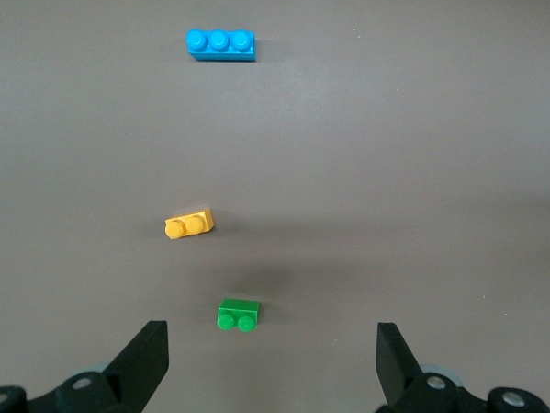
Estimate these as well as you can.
Query: left or right of the jaws: the block at 217,44
Answer in a sentence.
Result: The block at 217,44 lies to the gripper's left.
Query: Estimate how much forward motion is left before the fingertips draw even with the block at 217,44. Answer in a sentence.
Result: Along the gripper's pointing direction, the block at 217,44 lies ahead of the fingertips by 36.0 centimeters.
Query: Is the green brick beyond where the jaws end up after a 77 centimeters advance along their pointing direction? (yes/no)
Result: No.
